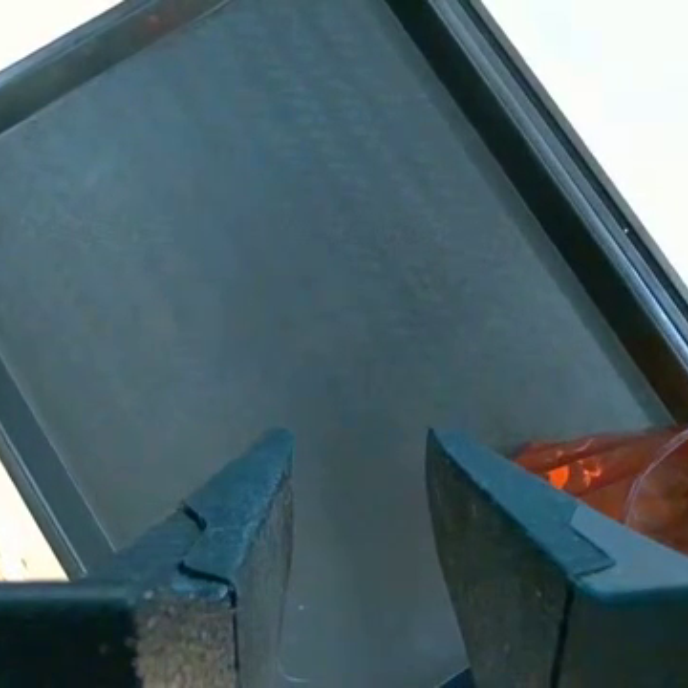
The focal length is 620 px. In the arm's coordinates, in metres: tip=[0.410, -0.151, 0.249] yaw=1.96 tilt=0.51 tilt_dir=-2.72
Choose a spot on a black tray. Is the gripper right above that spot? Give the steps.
Black tray: pixel (257, 249)
Going straight down, the gripper lands at: (332, 445)
Error right in the picture ≈ -0.046 m
Error up in the picture ≈ 0.118 m
Picture right, in the arm's axes = (cos(yaw), sin(yaw)) = (cos(1.96), sin(1.96)) = (-0.379, 0.925)
Picture up, in the arm's axes = (-sin(yaw), cos(yaw)) = (-0.925, -0.379)
Move = error right * picture right + error up * picture up = -0.046 * (-0.379, 0.925) + 0.118 * (-0.925, -0.379) = (-0.092, -0.087) m
Goal = tip + move = (0.410, -0.151) + (-0.092, -0.087) = (0.318, -0.238) m
Distance to move = sqrt((-0.092)^2 + (-0.087)^2) = 0.127 m
Lined up (within 0.02 m)? 0.127 >= 0.02, so no
